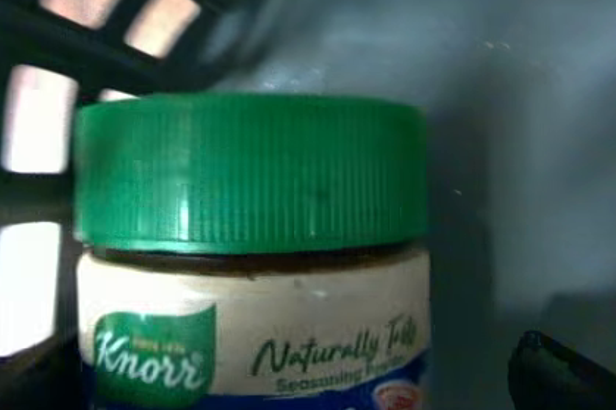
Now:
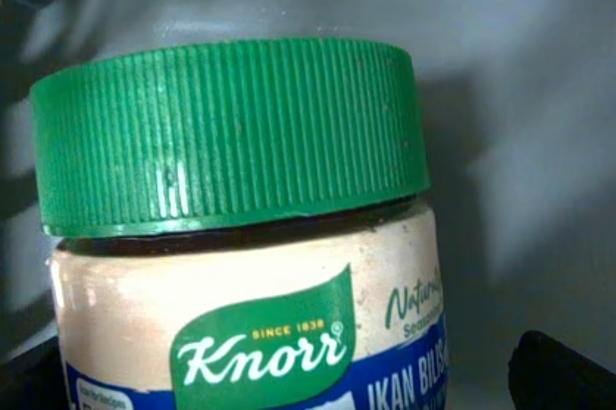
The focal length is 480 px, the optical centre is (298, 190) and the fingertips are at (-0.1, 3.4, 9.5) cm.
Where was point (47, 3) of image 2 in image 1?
[233, 10]
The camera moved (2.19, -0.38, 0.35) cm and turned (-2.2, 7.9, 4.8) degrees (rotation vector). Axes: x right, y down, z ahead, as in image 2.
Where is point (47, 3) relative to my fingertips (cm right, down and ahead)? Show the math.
In image 1: (233, 10)
Lens distortion: small
Corrected for the turn = (233, 10) rotated by (2.2, -7.9, -4.8) degrees = (146, -8)
Parallax in x = 146 - 47 = 99 px
Pixels from centre = 146 - 298 = -152 px
Depth = (focal length × move right - pixels from centre × move ahead) / parallax = (480 × 2.19 - (-152) × 0.35) / 99 = (1051.2 - (-53.2)) / 99 = 1104.4 / 99 = 11.2 cm
Right of the camera = (x - centre x) × depth / focal length = (47 - 298) × 11.2 / 480 = -5.9 cm
Down from the camera = (y - centre y) × depth / focal length = (3 - 190) × 11.2 / 480 = -4.4 cm
Offset = (right, down, depth) - fingertips = (-5.9, -4.4, 11.2) - (-0.1, 3.4, 9.5) = (-5.8, -7.8, 1.7) cm
Between the fingers? no
